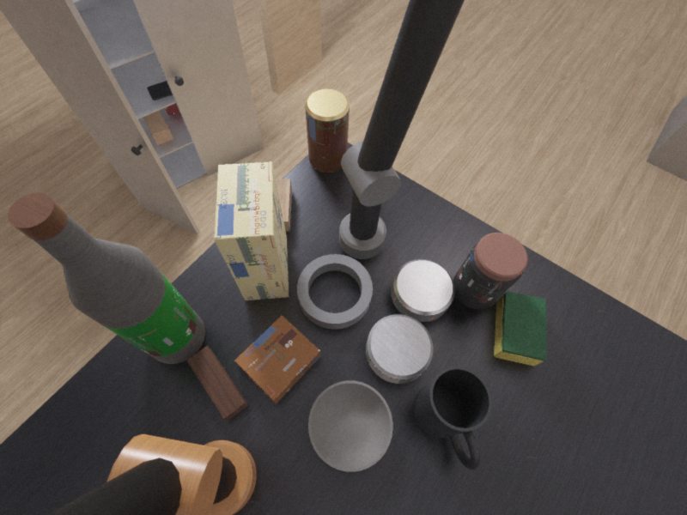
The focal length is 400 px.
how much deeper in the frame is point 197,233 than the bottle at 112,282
Seen from the camera, point 197,233 lies further off than the bottle at 112,282 by about 1.193 metres.
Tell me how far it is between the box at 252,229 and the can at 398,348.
The box at 252,229 and the can at 398,348 are 0.238 metres apart.
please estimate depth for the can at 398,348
The can at 398,348 lies at roughly 0.513 metres from the camera.
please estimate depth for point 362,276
The range from the camera to point 362,276 is 0.571 metres.
